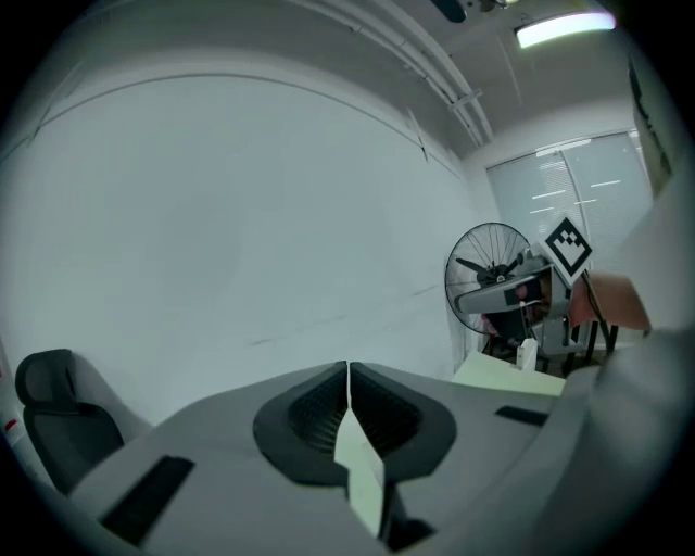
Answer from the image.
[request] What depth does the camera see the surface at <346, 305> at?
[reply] 579 mm.
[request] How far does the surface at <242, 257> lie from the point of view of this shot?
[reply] 407 mm.
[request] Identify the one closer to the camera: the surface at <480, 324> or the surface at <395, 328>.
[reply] The surface at <395, 328>.
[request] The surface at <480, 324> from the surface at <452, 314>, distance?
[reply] 226 mm.
